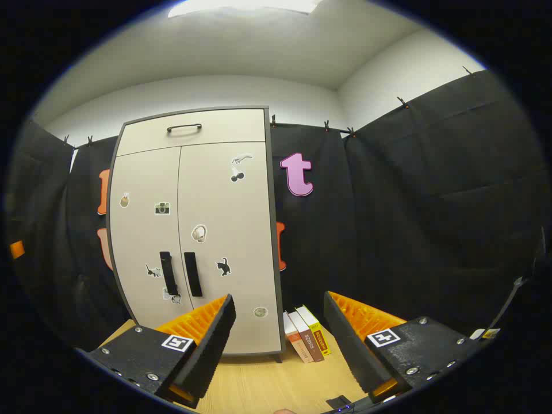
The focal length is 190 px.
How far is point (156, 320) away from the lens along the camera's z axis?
1.505ft

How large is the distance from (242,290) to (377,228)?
3.564ft

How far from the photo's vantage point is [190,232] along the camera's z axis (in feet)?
1.73

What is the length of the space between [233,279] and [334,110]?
2.57m

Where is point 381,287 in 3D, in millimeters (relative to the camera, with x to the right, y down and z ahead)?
(777, 665, 1070)

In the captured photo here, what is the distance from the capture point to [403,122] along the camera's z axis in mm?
960

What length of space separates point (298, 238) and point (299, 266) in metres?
0.22

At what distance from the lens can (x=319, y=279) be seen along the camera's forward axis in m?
1.22

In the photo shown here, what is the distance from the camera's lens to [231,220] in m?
0.56

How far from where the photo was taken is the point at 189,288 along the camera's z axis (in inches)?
20.00

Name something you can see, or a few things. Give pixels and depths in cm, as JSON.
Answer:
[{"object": "beige double-door shoe cabinet", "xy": [199, 230], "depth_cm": 53.4}, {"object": "black handle", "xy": [184, 127], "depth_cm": 54.9}]

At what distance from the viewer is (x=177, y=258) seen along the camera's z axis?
1.664 ft

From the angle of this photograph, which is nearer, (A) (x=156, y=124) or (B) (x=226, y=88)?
(A) (x=156, y=124)

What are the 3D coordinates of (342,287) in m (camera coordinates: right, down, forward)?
(0.534, 0.718, 1.267)

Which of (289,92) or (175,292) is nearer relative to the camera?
(175,292)

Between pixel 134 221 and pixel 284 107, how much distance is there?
6.766 feet

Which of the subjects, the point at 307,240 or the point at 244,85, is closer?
the point at 307,240

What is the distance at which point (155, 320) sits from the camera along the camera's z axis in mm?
458
